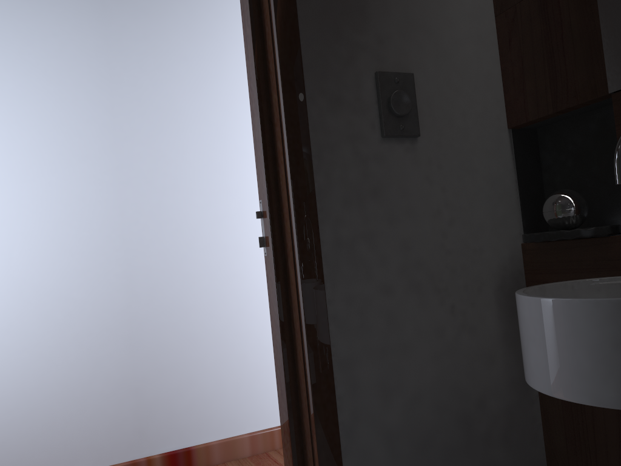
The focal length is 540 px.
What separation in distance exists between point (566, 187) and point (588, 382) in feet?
2.54

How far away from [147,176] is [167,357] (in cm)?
89

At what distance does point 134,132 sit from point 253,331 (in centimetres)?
116

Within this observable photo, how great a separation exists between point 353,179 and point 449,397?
592 mm

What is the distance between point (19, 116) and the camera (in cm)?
243

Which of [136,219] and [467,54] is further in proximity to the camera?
[136,219]

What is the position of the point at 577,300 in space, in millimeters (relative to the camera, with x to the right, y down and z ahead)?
(418, 105, 844)

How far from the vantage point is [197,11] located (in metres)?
2.80

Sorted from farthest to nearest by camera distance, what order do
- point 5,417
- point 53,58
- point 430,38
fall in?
1. point 53,58
2. point 5,417
3. point 430,38

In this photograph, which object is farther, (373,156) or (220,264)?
(220,264)

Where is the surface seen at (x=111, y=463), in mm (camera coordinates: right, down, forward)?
(-914, 1055, 2466)

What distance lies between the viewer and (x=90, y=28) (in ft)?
8.47

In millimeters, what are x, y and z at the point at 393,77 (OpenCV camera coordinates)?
(207, -385, 1337)

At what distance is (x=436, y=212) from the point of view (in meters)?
1.37

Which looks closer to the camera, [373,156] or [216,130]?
[373,156]

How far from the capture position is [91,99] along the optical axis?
101 inches

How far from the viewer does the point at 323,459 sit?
1.19 meters

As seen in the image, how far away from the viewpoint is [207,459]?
262 cm

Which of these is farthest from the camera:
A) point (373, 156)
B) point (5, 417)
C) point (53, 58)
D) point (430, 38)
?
point (53, 58)

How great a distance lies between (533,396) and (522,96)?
0.81 meters

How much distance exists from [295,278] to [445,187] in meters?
0.47

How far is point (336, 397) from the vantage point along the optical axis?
122cm

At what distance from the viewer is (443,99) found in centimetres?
141
